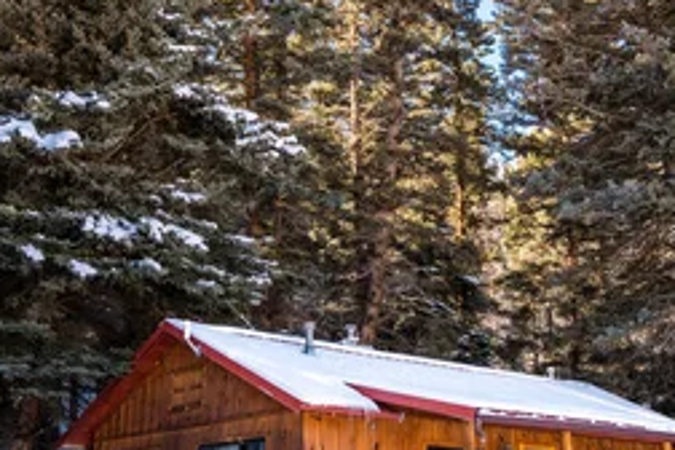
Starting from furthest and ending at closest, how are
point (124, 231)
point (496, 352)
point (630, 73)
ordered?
1. point (496, 352)
2. point (630, 73)
3. point (124, 231)

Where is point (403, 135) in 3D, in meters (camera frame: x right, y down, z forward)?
(1.53, -2.09, 23.56)

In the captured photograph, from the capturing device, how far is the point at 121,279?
678 inches

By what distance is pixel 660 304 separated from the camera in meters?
20.9

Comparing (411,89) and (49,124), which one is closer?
(49,124)

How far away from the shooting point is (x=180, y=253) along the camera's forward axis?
17.4 meters

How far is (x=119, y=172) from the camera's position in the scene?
17.8 m

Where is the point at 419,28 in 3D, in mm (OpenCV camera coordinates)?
(2002, -4823, 24688)

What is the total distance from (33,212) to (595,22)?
1286 centimetres

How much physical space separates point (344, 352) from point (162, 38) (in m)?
6.52

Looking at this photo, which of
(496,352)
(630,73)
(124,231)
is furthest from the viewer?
(496,352)

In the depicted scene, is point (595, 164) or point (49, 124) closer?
point (49, 124)

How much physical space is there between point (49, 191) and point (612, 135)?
11977 millimetres

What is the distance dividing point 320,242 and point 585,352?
24.6 ft

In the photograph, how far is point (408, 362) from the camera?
18.1 m

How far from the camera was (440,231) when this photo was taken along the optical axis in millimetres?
23778

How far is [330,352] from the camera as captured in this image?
16.9 metres

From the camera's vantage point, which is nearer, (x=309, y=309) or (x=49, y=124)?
(x=49, y=124)

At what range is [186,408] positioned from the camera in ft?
51.4

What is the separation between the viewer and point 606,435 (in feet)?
51.0

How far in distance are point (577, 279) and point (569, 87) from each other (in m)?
4.42

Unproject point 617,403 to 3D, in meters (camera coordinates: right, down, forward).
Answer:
(5.27, 3.33, 19.35)

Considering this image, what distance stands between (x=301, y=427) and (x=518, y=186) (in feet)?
39.2
